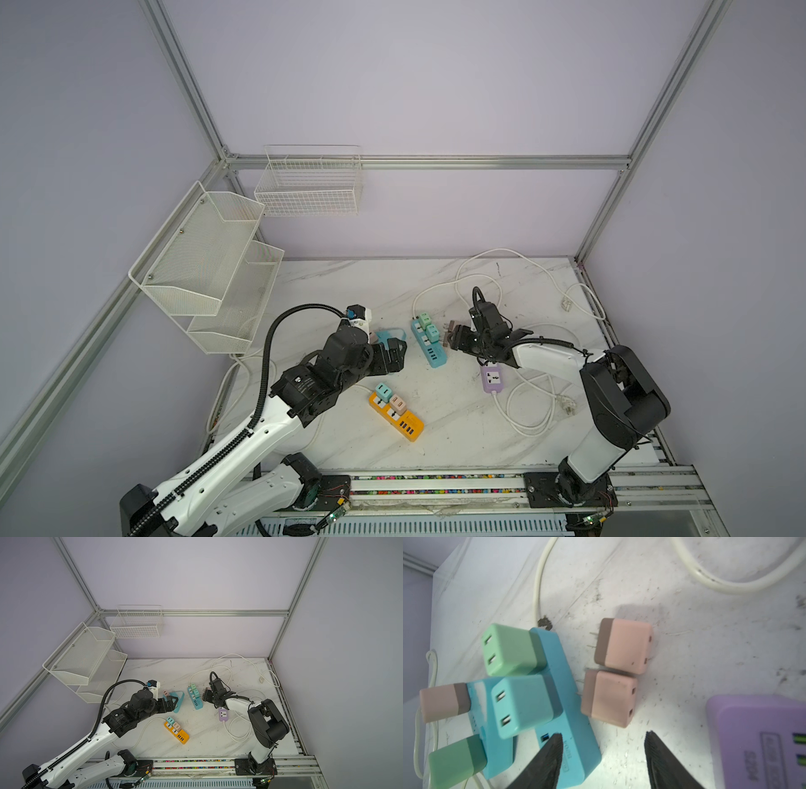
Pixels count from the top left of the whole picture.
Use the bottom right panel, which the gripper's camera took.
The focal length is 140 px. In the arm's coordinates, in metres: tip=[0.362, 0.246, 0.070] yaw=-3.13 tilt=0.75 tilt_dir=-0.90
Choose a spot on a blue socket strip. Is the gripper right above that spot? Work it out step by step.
Blue socket strip: at (571, 722)
Where the gripper would land: (616, 726)
Error right in the image ≈ -0.047 m
Error up in the image ≈ -0.003 m
Image right, in the arm's axes = (cos(yaw), sin(yaw)) = (cos(-3.13), sin(-3.13)) = (-1.000, -0.012)
Image up, in the arm's axes = (-sin(yaw), cos(yaw)) = (0.012, -1.000)
Move = error right * image right + error up * image up = -0.047 * (-1.000, -0.012) + (-0.003) * (0.012, -1.000) = (0.047, 0.004) m
Goal = tip + move = (0.362, 0.246) + (0.047, 0.004) = (0.409, 0.250) m
Length of the move = sqrt(0.047^2 + 0.004^2) = 0.047 m
Lined up (within 0.02 m)? 0.047 >= 0.02, so no
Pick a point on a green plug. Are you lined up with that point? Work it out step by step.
Green plug: at (507, 650)
Where the gripper would land: (616, 726)
Error right in the image ≈ -0.078 m
Error up in the image ≈ 0.059 m
Image right, in the arm's axes = (cos(yaw), sin(yaw)) = (cos(-3.13), sin(-3.13)) = (-1.000, -0.012)
Image up, in the arm's axes = (-sin(yaw), cos(yaw)) = (0.012, -1.000)
Move = error right * image right + error up * image up = -0.078 * (-1.000, -0.012) + 0.059 * (0.012, -1.000) = (0.079, -0.058) m
Goal = tip + move = (0.362, 0.246) + (0.079, -0.058) = (0.441, 0.188) m
Length of the move = sqrt(0.079^2 + (-0.058)^2) = 0.098 m
Lined up (within 0.02 m)? 0.098 >= 0.02, so no
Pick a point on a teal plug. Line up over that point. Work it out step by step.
Teal plug: at (520, 705)
Where the gripper would land: (616, 726)
Error right in the image ≈ -0.057 m
Error up in the image ≈ 0.019 m
Image right, in the arm's axes = (cos(yaw), sin(yaw)) = (cos(-3.13), sin(-3.13)) = (-1.000, -0.012)
Image up, in the arm's axes = (-sin(yaw), cos(yaw)) = (0.012, -1.000)
Move = error right * image right + error up * image up = -0.057 * (-1.000, -0.012) + 0.019 * (0.012, -1.000) = (0.057, -0.018) m
Goal = tip + move = (0.362, 0.246) + (0.057, -0.018) = (0.419, 0.228) m
Length of the move = sqrt(0.057^2 + (-0.018)^2) = 0.060 m
Lined up already (within 0.02 m)? 0.060 >= 0.02, so no
